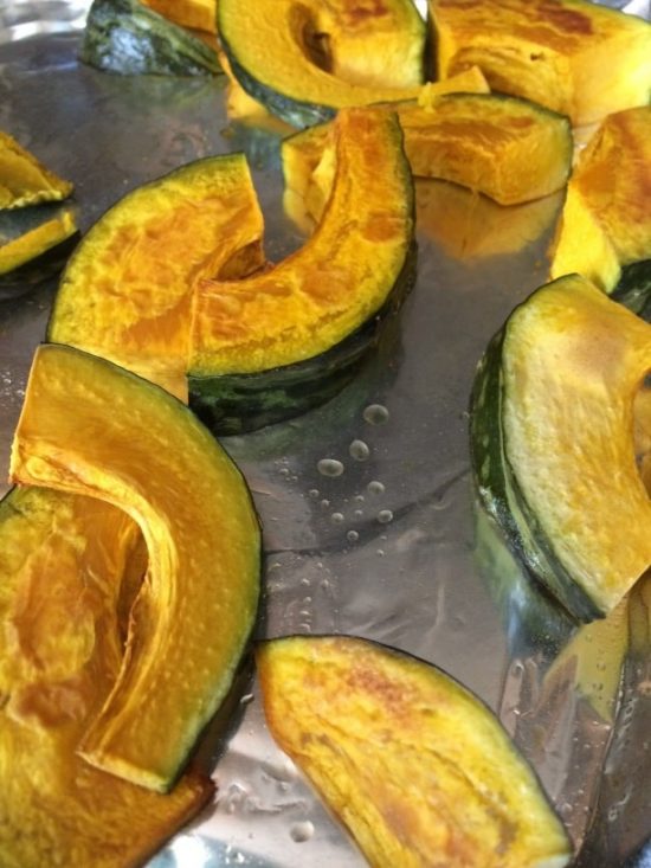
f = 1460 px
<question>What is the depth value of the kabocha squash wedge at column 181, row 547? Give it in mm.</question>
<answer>The camera is 388 millimeters from the kabocha squash wedge at column 181, row 547.</answer>
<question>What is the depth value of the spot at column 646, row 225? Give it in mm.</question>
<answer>The camera is 475 millimeters from the spot at column 646, row 225.</answer>
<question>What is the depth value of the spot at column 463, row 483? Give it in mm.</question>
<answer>The camera is 455 millimeters from the spot at column 463, row 483.</answer>
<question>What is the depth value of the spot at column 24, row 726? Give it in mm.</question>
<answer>The camera is 372 millimeters from the spot at column 24, row 726.</answer>
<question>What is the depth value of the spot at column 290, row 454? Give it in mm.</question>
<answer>The camera is 459 millimeters from the spot at column 290, row 454.</answer>
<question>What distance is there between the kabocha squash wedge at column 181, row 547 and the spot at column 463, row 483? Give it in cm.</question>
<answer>Around 10.6 centimeters.</answer>
